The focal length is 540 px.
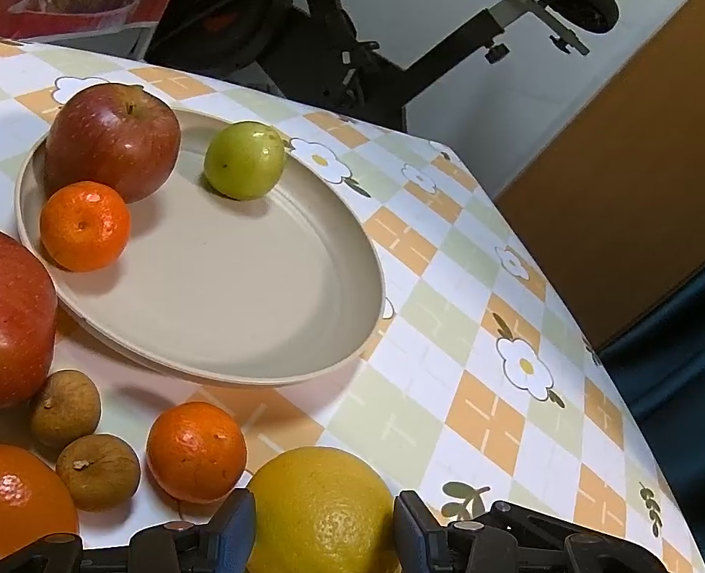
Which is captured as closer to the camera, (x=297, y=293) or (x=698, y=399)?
(x=297, y=293)

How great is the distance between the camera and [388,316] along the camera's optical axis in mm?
326

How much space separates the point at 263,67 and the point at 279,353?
121.3 centimetres

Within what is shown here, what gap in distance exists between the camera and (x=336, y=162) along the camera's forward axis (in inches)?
17.03

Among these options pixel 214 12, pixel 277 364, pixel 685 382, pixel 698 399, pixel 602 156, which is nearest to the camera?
pixel 277 364

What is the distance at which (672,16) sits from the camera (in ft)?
2.075

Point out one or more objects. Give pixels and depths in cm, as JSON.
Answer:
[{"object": "small orange mandarin", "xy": [86, 226], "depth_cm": 19.9}, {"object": "large yellow lemon", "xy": [322, 531], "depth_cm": 13.9}, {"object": "round beige plate", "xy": [225, 300], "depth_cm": 25.6}, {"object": "dark red apple", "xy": [113, 142], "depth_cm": 21.5}, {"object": "small green fruit", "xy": [244, 160], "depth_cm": 29.0}]

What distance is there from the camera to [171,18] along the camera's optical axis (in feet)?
4.019

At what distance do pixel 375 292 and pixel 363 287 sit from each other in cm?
1.0

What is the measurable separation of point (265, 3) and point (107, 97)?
1.098m

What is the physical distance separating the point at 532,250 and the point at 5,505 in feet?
2.842

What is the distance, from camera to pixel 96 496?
5.71 inches

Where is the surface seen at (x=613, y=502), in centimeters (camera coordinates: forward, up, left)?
(33.1, -14.6, -19.1)

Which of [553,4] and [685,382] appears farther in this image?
[553,4]

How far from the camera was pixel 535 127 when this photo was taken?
1.328m

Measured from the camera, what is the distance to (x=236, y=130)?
11.46 inches

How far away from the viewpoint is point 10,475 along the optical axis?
0.403 feet

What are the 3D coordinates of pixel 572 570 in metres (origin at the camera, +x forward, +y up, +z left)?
(0.079, -0.048, -0.040)
